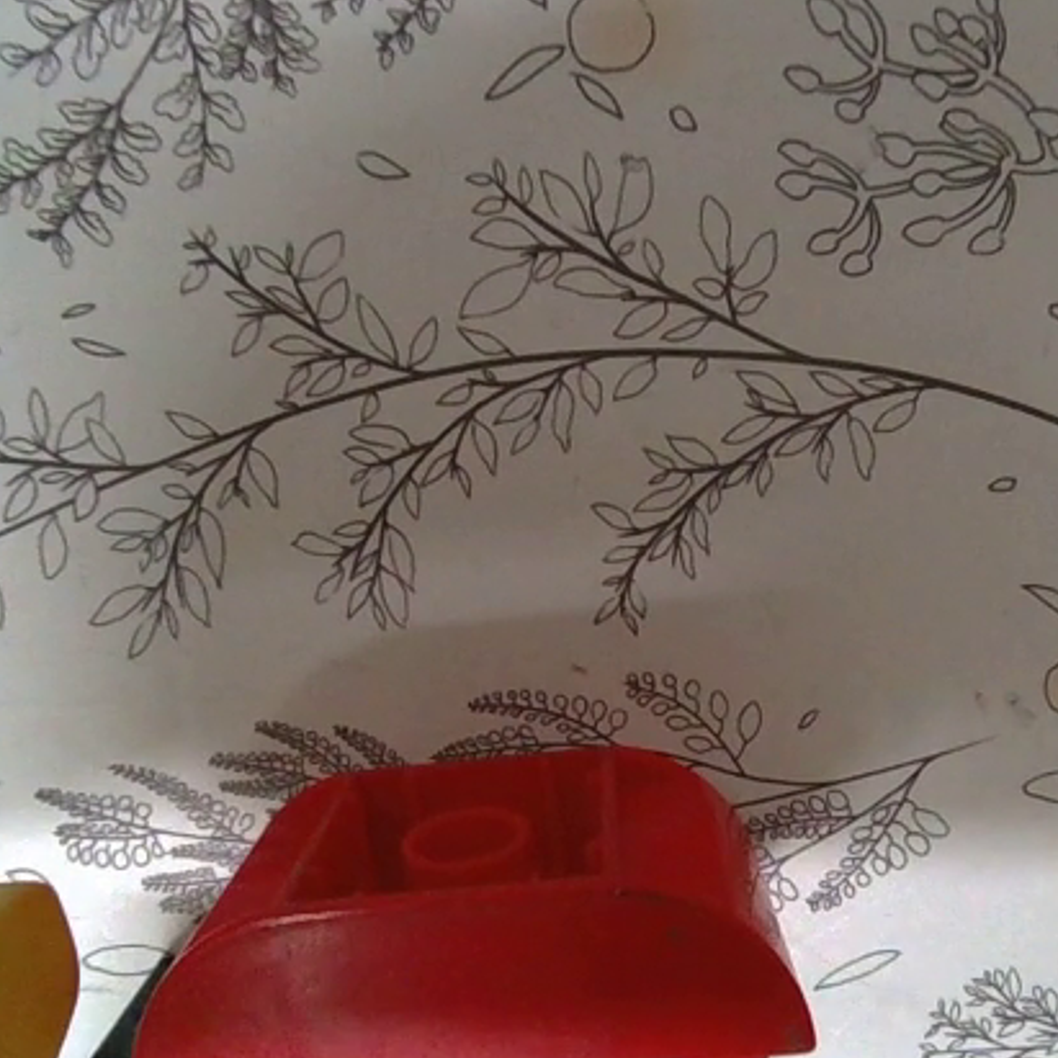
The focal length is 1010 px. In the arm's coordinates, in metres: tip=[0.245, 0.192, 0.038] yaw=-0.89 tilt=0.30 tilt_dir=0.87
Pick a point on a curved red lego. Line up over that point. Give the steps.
Curved red lego: pixel (490, 935)
Spot straight below the gripper: (573, 928)
Gap right in the picture ≈ -0.007 m
Gap up in the picture ≈ 0.002 m
Picture right, in the arm's axes = (cos(yaw), sin(yaw)) = (cos(-0.89), sin(-0.89)) = (0.629, -0.777)
Picture up, in the arm's axes = (-sin(yaw), cos(yaw)) = (0.777, 0.629)
Move = gap right * picture right + gap up * picture up = -0.007 * (0.629, -0.777) + 0.002 * (0.777, 0.629) = (-0.003, 0.007) m
Goal = tip + move = (0.245, 0.192) + (-0.003, 0.007) = (0.242, 0.199) m
Length of the move = sqrt((-0.003)^2 + 0.007^2) = 0.008 m
Lined up before moving (within 0.02 m)? 0.008 < 0.02, so yes
